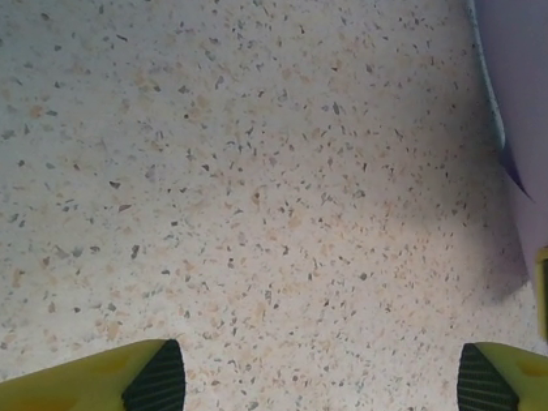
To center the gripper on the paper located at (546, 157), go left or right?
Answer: right
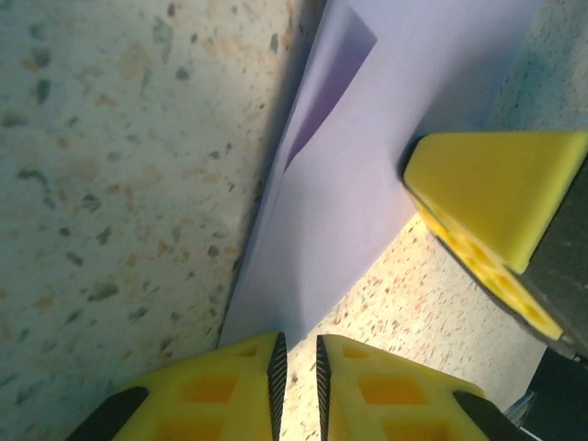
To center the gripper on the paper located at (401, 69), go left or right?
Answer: right
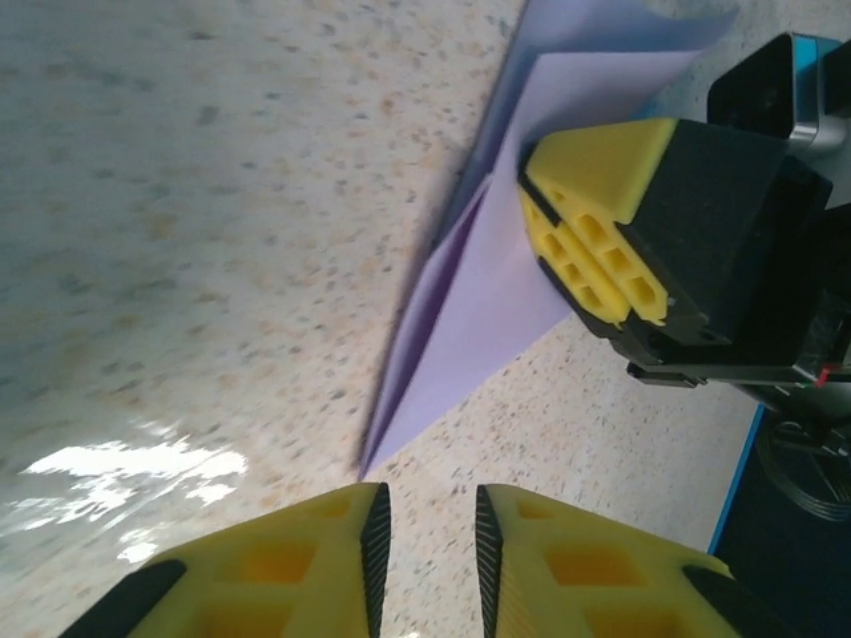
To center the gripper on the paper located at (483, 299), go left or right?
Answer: right
